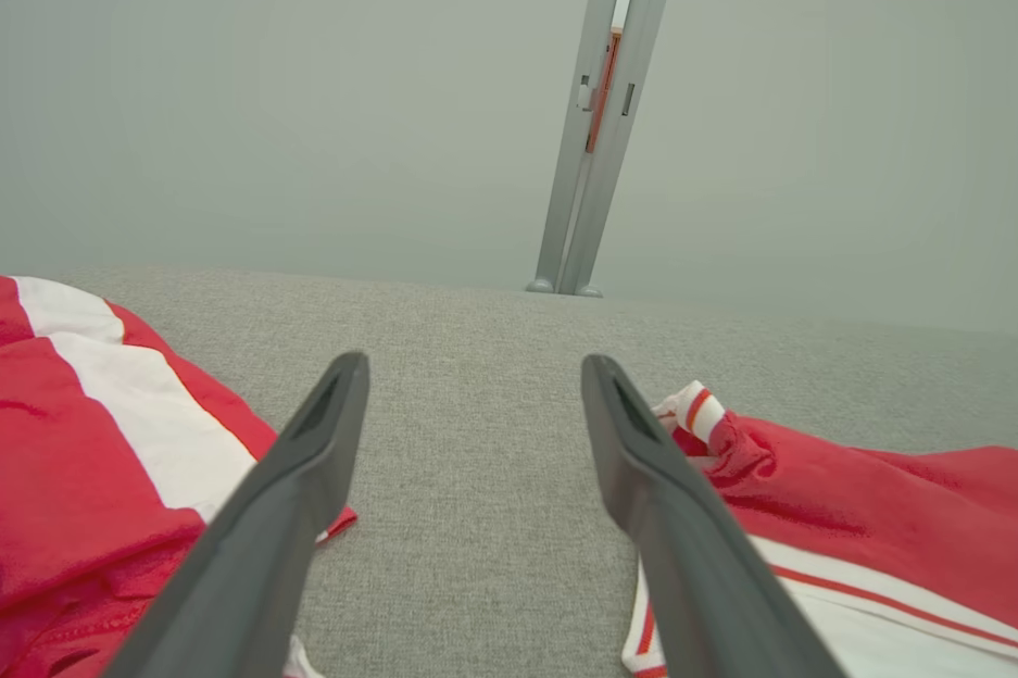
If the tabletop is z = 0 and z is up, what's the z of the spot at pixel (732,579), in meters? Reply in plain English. Measured up from the tabletop, the spot at pixel (732,579) is at 0.134 m.
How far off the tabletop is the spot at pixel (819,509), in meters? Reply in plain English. Relative to the tabletop, the height of the spot at pixel (819,509) is 0.025 m.
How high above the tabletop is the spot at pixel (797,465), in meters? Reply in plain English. The spot at pixel (797,465) is 0.036 m above the tabletop.
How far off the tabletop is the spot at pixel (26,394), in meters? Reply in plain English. Relative to the tabletop, the height of the spot at pixel (26,394) is 0.027 m.
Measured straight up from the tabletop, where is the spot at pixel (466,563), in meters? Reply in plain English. The spot at pixel (466,563) is 0.000 m above the tabletop.
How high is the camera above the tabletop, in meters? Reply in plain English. The camera is 0.188 m above the tabletop.
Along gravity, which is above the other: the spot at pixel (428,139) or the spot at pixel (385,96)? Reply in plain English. Of the spot at pixel (428,139) and the spot at pixel (385,96), the spot at pixel (385,96) is higher.
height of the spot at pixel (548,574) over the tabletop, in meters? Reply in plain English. Relative to the tabletop, the height of the spot at pixel (548,574) is 0.000 m.
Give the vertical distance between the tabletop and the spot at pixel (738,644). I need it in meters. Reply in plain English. Relative to the tabletop, the height of the spot at pixel (738,644) is 0.133 m.
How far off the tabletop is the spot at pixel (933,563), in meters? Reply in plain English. Measured up from the tabletop, the spot at pixel (933,563) is at 0.019 m.
